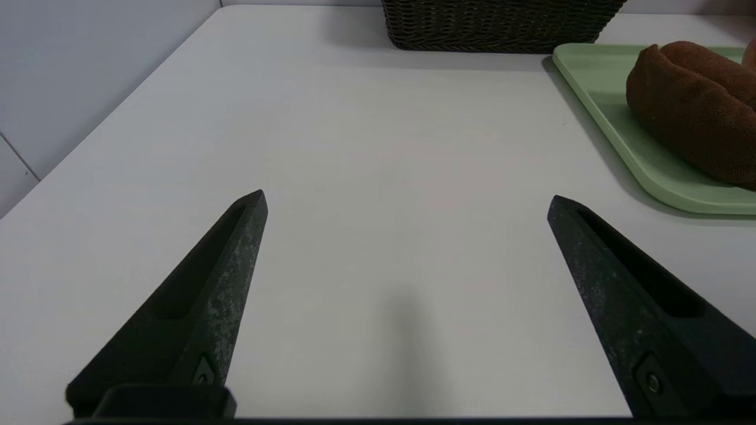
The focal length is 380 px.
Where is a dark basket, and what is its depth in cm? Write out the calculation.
Location: (502, 23)
Edges: (386, 27), (604, 27)
Apparent span = 604 - 386 = 218 px
Actual span ≈ 23.8 cm
Distance = focal length × actual span / apparent span = 380 × 23.8 / 218 = 41.5 cm
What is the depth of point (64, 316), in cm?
19.4
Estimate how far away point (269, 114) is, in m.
0.338
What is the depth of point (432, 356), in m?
0.180
